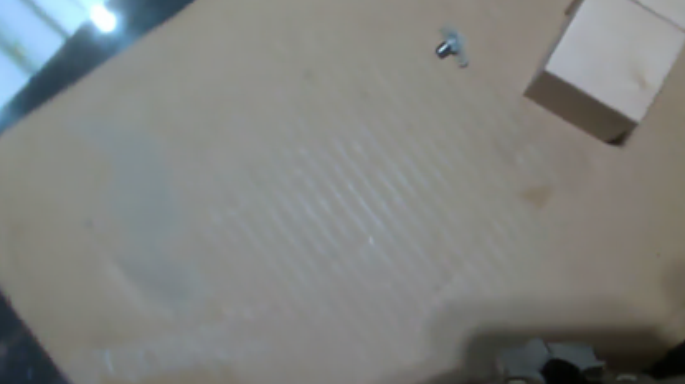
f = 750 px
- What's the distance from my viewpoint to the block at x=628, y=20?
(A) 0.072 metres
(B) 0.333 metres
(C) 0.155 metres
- (B)
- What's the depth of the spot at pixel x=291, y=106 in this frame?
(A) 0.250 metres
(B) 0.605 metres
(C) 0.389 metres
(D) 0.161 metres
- (C)
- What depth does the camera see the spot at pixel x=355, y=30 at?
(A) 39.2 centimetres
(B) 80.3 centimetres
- (A)
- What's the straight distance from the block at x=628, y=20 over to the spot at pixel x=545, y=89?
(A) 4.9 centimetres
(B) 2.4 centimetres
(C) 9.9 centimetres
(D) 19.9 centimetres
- (A)
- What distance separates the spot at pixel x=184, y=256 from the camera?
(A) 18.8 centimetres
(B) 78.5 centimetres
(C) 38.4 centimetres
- (C)
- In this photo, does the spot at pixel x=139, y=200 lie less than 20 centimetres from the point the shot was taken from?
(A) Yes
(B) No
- (B)
